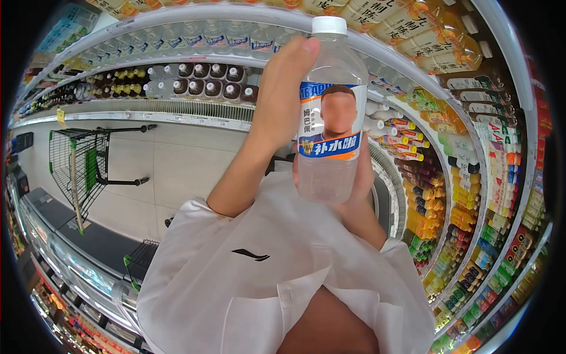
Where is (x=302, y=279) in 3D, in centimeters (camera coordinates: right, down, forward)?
(2.2, 10.6, 16.5)

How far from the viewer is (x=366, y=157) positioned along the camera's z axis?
7.22 inches

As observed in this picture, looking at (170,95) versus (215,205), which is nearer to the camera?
(215,205)

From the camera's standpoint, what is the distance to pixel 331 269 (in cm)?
21.9

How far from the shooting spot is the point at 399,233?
1.308m

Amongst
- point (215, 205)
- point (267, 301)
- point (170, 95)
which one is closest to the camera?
point (267, 301)

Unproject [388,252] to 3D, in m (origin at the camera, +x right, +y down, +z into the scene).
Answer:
(0.234, 0.165, 0.320)

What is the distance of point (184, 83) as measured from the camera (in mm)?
664

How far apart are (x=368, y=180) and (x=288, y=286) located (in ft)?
0.492

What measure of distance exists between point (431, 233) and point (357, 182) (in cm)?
147.4

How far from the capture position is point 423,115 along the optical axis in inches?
22.53

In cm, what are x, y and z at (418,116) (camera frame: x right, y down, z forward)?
(60.3, -26.2, 59.1)

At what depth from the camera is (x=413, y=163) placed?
0.872m

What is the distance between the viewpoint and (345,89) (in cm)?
12.2

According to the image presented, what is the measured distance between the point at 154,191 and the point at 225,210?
150.9 cm

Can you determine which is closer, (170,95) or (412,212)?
(170,95)

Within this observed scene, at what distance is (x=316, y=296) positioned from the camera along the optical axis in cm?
17.4

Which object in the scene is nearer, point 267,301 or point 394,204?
point 267,301

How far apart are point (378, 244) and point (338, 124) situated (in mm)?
291

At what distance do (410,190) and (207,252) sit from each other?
53.84 inches

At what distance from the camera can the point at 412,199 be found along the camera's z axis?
3.611 feet

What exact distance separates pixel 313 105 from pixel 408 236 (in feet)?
5.498

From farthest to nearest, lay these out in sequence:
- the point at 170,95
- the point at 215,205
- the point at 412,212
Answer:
1. the point at 412,212
2. the point at 170,95
3. the point at 215,205
